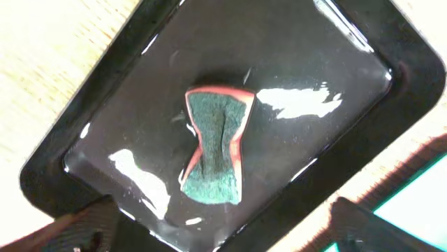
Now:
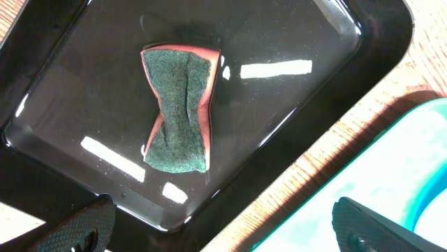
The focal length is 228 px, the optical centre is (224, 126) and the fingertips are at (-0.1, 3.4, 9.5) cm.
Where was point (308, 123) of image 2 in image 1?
[339, 162]
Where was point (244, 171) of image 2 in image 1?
[274, 205]
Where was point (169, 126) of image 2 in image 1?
[207, 160]
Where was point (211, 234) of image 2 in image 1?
out of view
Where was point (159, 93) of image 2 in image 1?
[200, 130]
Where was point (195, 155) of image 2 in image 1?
[228, 187]
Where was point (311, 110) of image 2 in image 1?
[341, 149]
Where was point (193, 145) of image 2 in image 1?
[227, 178]
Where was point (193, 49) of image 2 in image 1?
[231, 92]
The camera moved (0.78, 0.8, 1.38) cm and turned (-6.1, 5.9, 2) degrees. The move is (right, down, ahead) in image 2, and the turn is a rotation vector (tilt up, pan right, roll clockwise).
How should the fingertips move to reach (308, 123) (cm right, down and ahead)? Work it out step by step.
Same point in image 1: (339, 162)
Lens distortion: small
Corrected for the turn = (339, 162) rotated by (6.1, -5.9, -2) degrees = (311, 133)
Parallax in y = 133 - 123 = 10 px
Pixels from centre = 133 - 126 = 7 px
Depth = (focal length * move down - pixels from centre * move ahead) / parallax = (228 * 0.8 - 7 * 1.38) / 10 = (182.4 - 9.66) / 10 = 172.74 / 10 = 17.3 cm
Right of the camera = (x - centre x) * depth / focal length = (308 - 224) * 17.3 / 228 = 6.4 cm
Down from the camera = (y - centre y) * depth / focal length = (123 - 126) * 17.3 / 228 = -0.2 cm
From the fingertips = (right, down, depth) - fingertips = (6.4, -0.2, 17.3) - (-0.1, 3.4, 9.5) = (6.5, -3.6, 7.8) cm
Is that point where the fingertips would close? no
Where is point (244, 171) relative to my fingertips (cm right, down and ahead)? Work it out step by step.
Same point in image 1: (274, 205)
Lens distortion: small
Corrected for the turn = (274, 205) rotated by (6.1, -5.9, -2) degrees = (251, 176)
Parallax in x = 251 - 244 = 7 px, too small to triangulate
Estimated depth ~ 20.8 cm
Right of the camera = (x - centre x) * depth / focal length = (244 - 224) * 20.8 / 228 = 1.8 cm
Down from the camera = (y - centre y) * depth / focal length = (171 - 126) * 20.8 / 228 = 4.1 cm
From the fingertips = (right, down, depth) - fingertips = (1.8, 4.1, 20.8) - (-0.1, 3.4, 9.5) = (1.9, 0.7, 11.3) cm
Is that point where the fingertips would close? no
